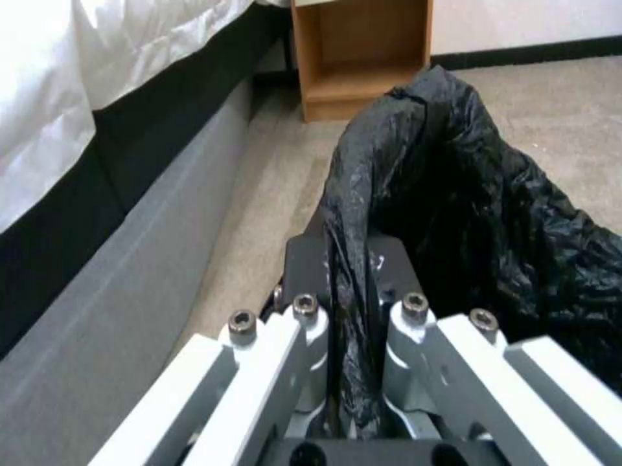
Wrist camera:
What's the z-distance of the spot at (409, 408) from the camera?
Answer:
Approximately 9.6cm
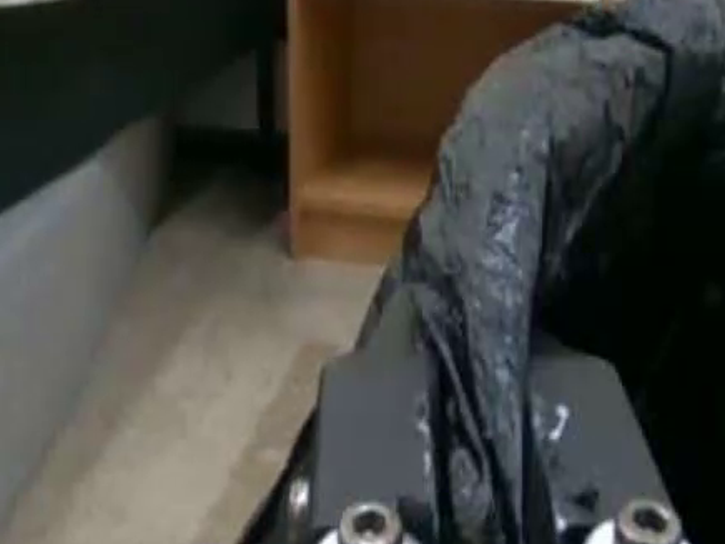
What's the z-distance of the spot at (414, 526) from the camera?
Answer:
Approximately 9.7cm
